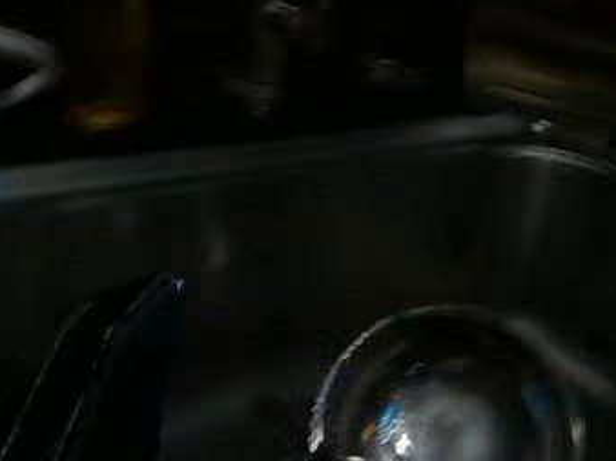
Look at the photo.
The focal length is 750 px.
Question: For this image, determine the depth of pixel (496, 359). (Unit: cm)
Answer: 50.6

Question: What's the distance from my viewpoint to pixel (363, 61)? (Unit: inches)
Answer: 23.3

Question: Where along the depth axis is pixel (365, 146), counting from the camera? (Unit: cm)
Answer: 55.3

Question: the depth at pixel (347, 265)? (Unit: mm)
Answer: 564

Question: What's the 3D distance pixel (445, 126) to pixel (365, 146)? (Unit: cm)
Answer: 8.1

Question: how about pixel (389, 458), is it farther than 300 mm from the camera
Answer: Yes

